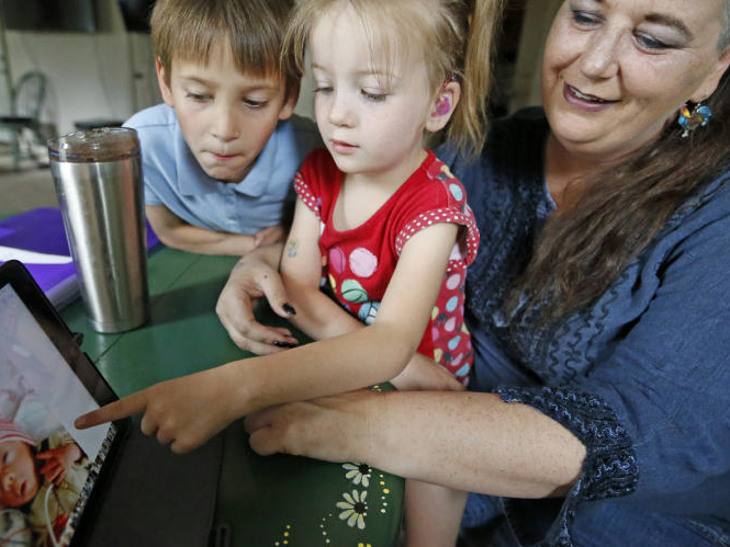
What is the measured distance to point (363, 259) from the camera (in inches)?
35.1

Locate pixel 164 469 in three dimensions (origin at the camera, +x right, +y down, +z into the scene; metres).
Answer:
(-0.22, 0.21, 0.52)

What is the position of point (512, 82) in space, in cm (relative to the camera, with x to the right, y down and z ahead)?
(123, -162, 415)

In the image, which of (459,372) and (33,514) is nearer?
(33,514)

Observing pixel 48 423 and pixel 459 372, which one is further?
pixel 459 372

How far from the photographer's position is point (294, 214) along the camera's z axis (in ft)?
3.53

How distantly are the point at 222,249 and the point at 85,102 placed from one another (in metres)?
5.67

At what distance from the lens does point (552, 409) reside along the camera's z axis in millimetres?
677

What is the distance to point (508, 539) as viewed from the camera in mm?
942

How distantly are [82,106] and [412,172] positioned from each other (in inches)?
240

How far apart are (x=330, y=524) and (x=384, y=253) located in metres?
0.46

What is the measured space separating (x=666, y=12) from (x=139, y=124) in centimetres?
102

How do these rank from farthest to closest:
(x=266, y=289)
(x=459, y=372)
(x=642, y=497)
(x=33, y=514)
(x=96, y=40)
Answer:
(x=96, y=40)
(x=459, y=372)
(x=266, y=289)
(x=642, y=497)
(x=33, y=514)

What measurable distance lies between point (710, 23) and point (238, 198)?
2.95 feet

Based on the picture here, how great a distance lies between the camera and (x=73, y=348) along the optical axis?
495 millimetres

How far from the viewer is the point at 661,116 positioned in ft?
2.70

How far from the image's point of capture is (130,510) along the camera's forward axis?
47cm

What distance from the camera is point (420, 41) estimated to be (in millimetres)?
718

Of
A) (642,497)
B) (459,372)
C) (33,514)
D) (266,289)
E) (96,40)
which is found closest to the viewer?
(33,514)

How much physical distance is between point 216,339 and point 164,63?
570 mm

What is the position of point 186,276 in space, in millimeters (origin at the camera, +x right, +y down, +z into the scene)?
(-373, 6, 977)

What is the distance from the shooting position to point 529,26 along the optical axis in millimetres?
3885

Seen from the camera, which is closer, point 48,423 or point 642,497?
point 48,423
